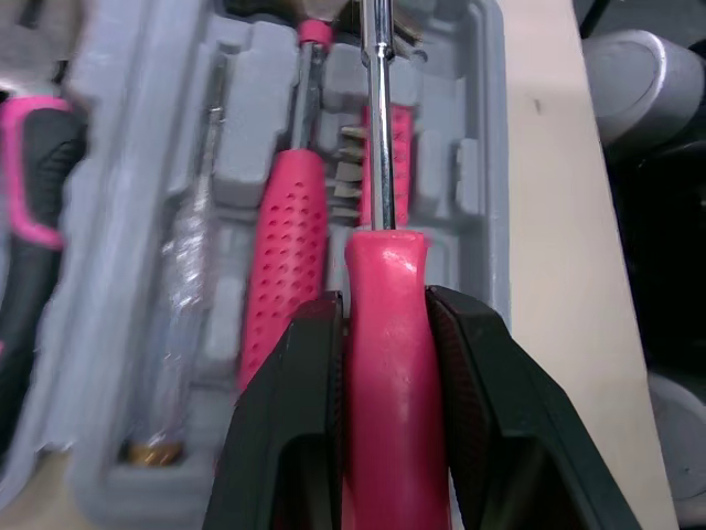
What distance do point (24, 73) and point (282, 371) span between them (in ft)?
0.390

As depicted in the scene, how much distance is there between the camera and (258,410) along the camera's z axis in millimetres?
61

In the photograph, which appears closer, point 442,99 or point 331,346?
point 331,346

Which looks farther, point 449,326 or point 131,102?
point 131,102

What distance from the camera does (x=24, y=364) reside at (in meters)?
0.104

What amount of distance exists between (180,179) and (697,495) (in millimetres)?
298

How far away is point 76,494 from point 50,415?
19 mm

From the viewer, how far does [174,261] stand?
4.61 inches

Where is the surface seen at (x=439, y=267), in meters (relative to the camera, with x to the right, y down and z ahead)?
(0.029, 0.002, 0.145)

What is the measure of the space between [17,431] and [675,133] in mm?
364

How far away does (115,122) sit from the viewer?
12.0cm

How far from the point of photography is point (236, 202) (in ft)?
0.422

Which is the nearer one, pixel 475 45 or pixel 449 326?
pixel 449 326

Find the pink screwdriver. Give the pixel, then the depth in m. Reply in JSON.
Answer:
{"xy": [382, 321], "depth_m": 0.083}

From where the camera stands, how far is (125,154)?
4.62 inches

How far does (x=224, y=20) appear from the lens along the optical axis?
0.451 feet

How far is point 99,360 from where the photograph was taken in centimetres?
10.3

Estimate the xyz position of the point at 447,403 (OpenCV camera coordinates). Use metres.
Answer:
(0.017, 0.025, 0.077)
